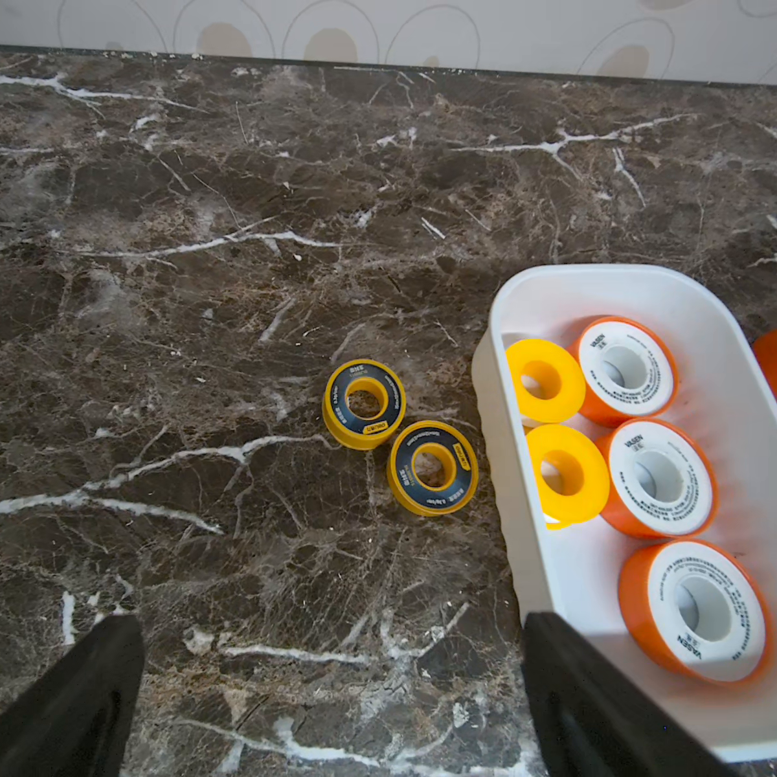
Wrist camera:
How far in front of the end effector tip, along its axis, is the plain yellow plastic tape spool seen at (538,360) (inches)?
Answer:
About 8 inches.
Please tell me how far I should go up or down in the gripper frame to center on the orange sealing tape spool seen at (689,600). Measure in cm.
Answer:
Down 14 centimetres.
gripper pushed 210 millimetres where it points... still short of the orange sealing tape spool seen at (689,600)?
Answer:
No.
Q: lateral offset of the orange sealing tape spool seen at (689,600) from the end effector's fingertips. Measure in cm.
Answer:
Right 22 centimetres.
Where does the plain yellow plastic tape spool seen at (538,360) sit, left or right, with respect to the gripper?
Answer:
Right.
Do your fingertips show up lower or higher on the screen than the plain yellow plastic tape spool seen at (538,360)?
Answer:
Lower.
